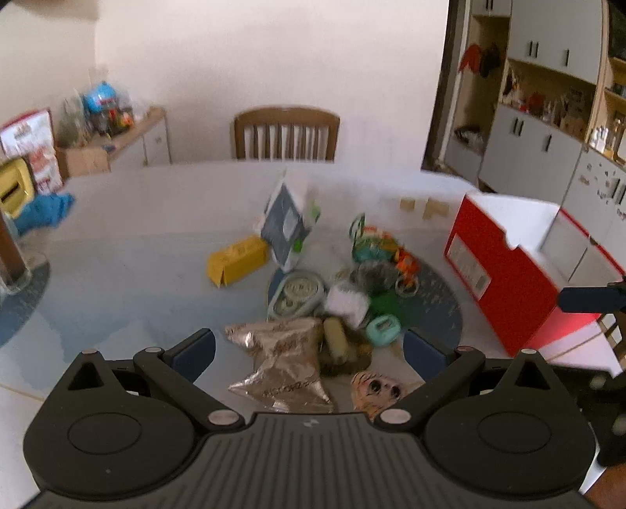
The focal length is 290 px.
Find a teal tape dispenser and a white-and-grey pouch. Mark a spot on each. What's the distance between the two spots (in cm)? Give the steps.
Teal tape dispenser: at (384, 329), depth: about 30.9 cm
White-and-grey pouch: at (288, 227), depth: about 35.1 cm
Gap in the image plane: about 15.7 cm
Depth gap = 35.1 - 30.9 = 4.2 cm
Straight-line distance = sqrt(gap in the image plane^2 + depth gap^2) = sqrt(15.7^2 + 4.2^2) = 16.3 cm
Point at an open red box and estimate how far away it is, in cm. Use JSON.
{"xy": [513, 270], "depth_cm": 30.0}
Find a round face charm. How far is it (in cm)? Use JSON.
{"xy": [376, 390], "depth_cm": 23.5}
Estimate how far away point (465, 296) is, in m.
0.387
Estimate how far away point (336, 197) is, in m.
0.557
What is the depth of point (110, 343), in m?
0.260
